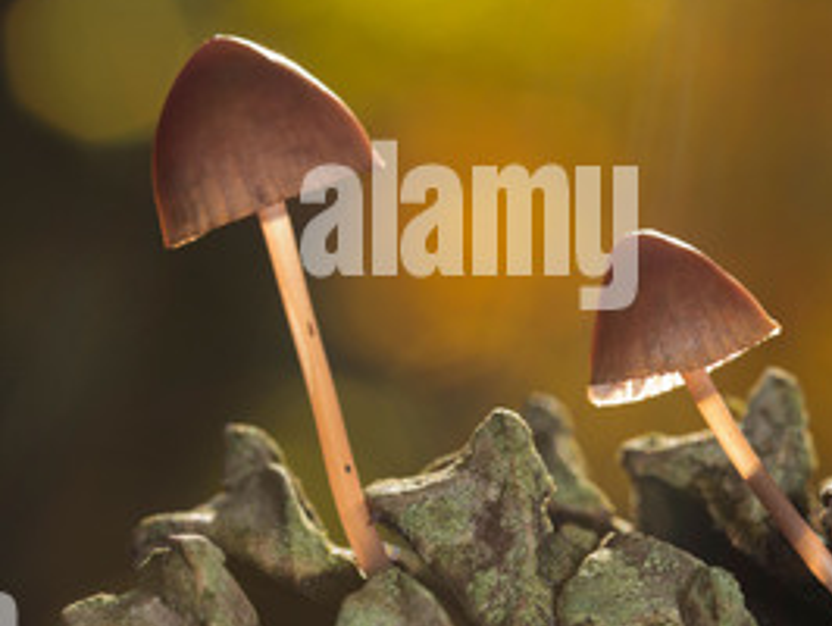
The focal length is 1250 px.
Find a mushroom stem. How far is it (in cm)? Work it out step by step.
Position in the image: (320, 389)
Endpoints: (270, 208), (373, 574)
Span in pixels = sqrt((373 - 270)^2 + (574 - 208)^2) = 380 px
Physical span: about 2.0 cm
Depth = focal length * physical span / span in pixels = 1250 * 2.0 / 380 = 6.6 cm
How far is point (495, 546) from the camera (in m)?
0.066
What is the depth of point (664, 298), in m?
0.066
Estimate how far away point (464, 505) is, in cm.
6.7
